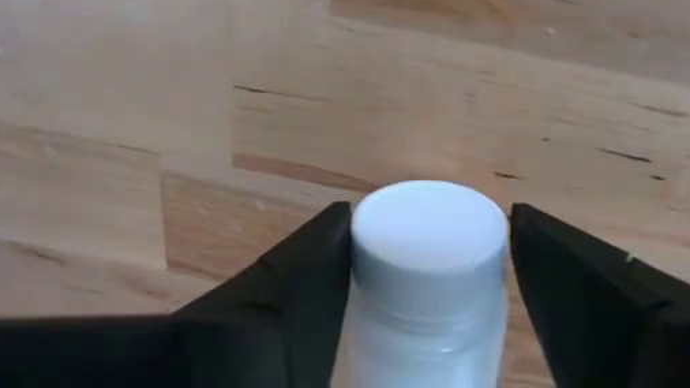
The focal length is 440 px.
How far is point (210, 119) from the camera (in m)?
0.12
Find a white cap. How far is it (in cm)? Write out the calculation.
Pixel: (428, 224)
Edge pixels: (355, 251), (506, 251)
Size in the image = 506 − 355 = 151 px
Actual size ≈ 3.2 cm
Distance = focal length × actual size ÷ size in the image = 440 × 3.2 ÷ 151 = 9.3 cm
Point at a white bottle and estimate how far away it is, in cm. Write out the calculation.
Pixel: (428, 314)
Edge pixels: (355, 284), (505, 284)
Size in the image = 505 − 355 = 150 px
Actual size ≈ 3.3 cm
Distance = focal length × actual size ÷ size in the image = 440 × 3.3 ÷ 150 = 9.7 cm
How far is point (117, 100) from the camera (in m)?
0.12
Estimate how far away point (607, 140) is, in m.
0.11
